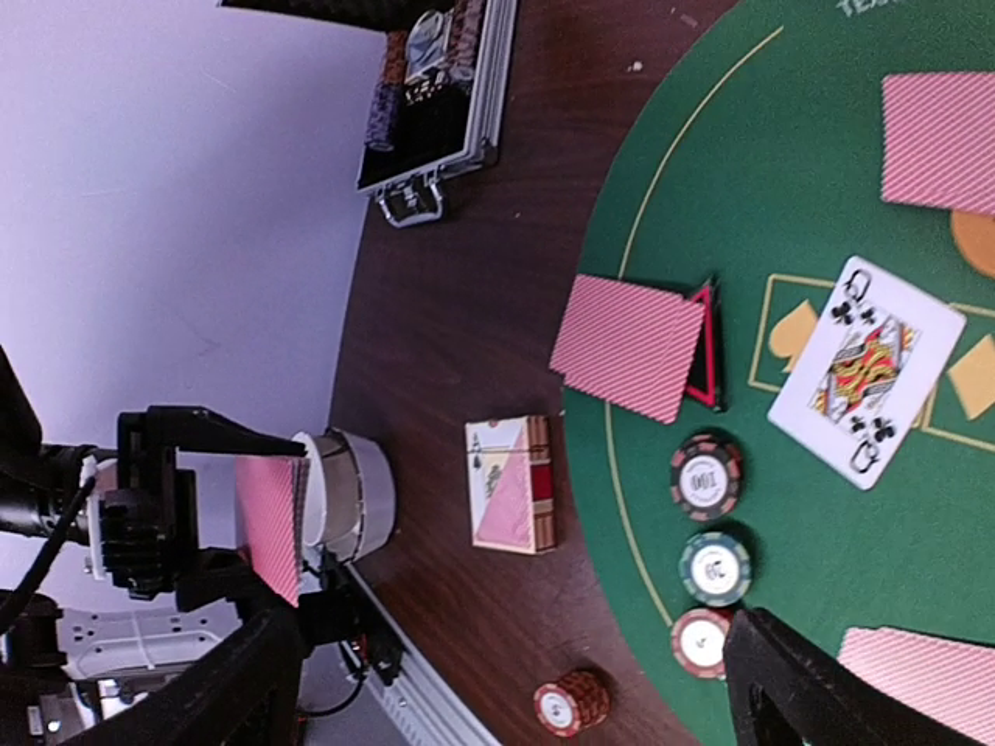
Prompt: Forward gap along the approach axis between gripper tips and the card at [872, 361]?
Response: ~11.9 centimetres

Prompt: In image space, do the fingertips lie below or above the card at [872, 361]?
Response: Below

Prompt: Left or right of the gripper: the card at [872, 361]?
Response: Right

